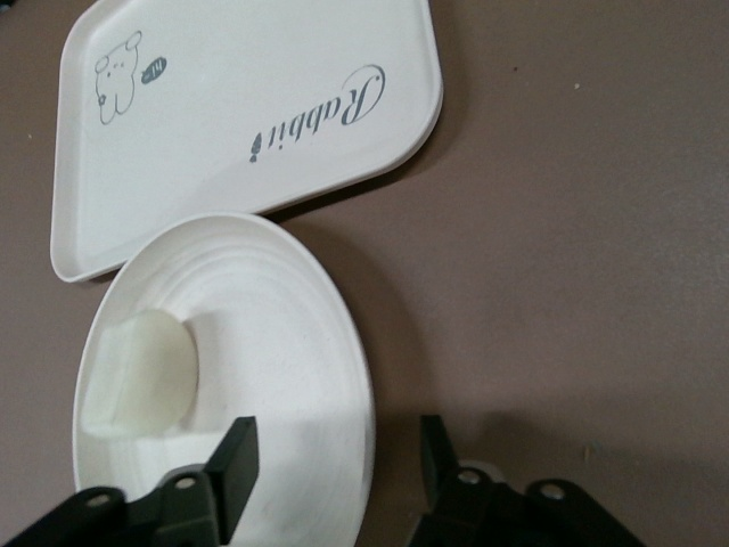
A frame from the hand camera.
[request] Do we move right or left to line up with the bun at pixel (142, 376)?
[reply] Left.
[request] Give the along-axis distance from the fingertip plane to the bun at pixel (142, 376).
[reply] ~4.7cm.
